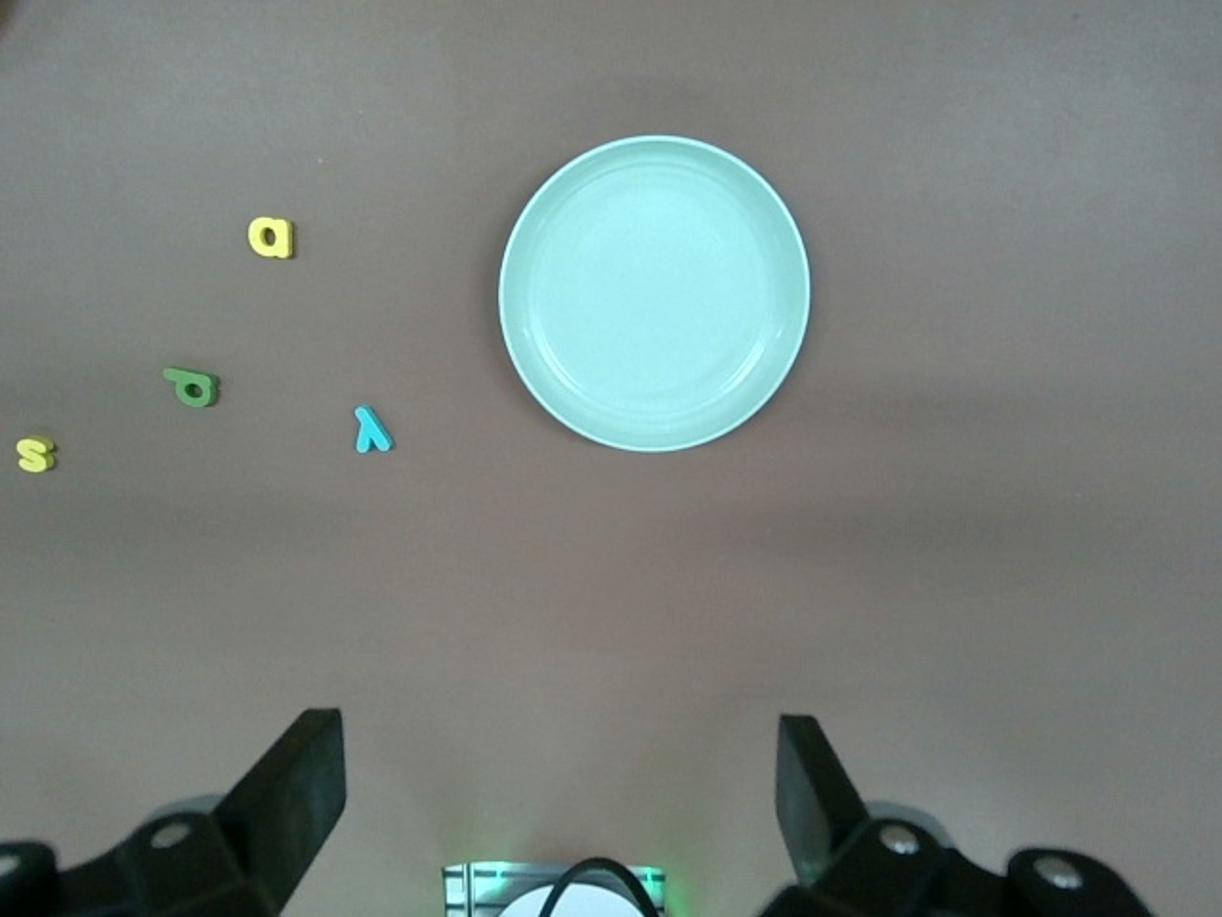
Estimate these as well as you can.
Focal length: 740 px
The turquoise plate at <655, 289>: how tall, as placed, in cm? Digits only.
2.2
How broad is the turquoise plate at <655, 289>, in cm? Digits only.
19.7
